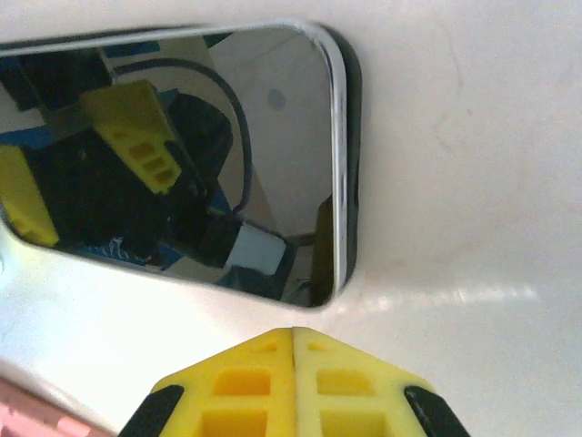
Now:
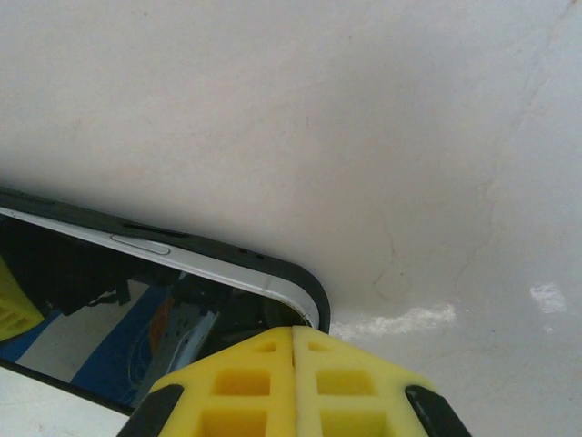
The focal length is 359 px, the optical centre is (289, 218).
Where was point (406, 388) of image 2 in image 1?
on the gripper
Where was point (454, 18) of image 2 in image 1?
out of view
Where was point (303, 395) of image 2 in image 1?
on the gripper
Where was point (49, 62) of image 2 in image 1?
out of view
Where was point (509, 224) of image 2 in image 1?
out of view
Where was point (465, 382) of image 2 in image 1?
[545, 238]
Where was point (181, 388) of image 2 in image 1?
on the gripper
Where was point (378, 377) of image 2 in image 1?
on the gripper
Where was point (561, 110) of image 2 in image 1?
out of view
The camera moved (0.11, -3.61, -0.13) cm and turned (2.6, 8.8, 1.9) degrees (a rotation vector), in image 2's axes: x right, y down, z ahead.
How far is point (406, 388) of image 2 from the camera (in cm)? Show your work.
Match in image 1: it moves with the camera, so can't triangulate
Depth ≈ 6.3 cm
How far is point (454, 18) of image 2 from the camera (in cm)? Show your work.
Match in image 1: out of view, so can't triangulate
Depth ≈ 6.6 cm
